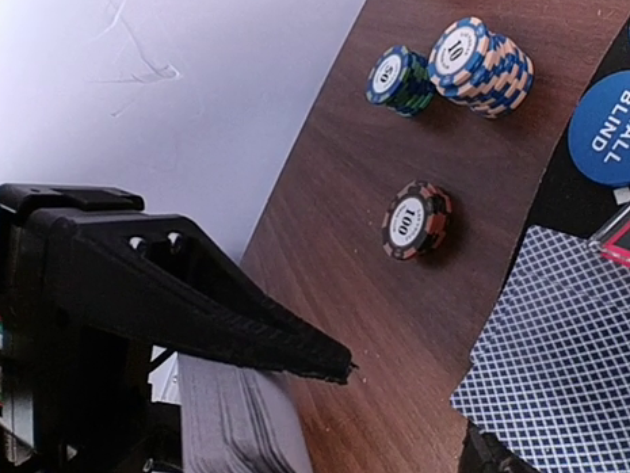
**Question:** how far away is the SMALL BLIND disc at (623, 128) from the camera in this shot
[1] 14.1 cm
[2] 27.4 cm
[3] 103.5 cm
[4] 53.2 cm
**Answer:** [1] 14.1 cm

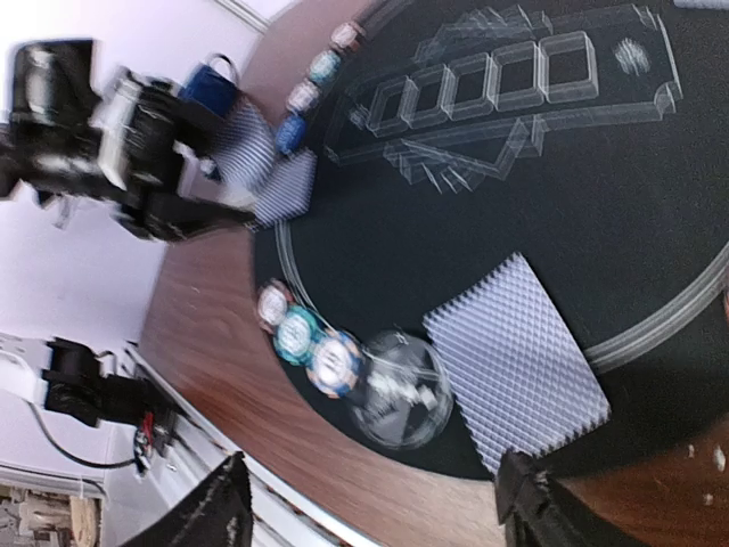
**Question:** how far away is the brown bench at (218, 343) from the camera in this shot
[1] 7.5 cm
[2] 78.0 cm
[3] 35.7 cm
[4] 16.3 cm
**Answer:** [3] 35.7 cm

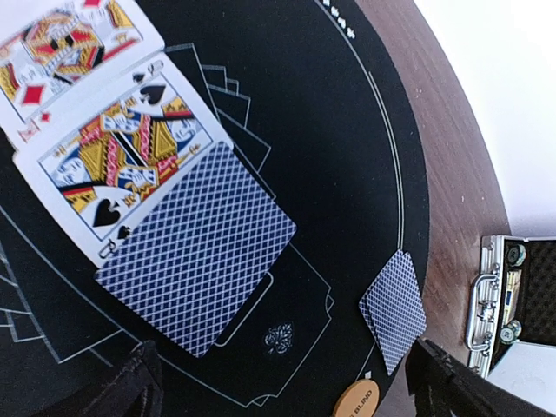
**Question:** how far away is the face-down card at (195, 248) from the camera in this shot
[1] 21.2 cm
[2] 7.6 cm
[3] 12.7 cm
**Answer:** [3] 12.7 cm

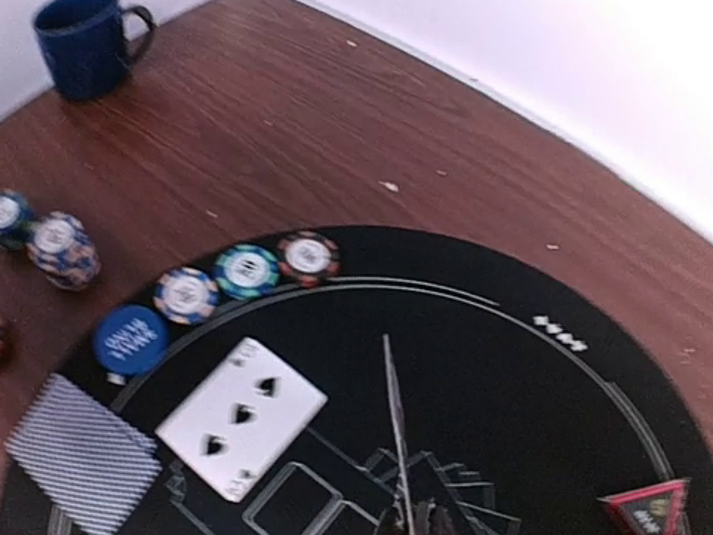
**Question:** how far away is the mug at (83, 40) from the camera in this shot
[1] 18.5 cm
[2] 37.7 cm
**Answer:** [2] 37.7 cm

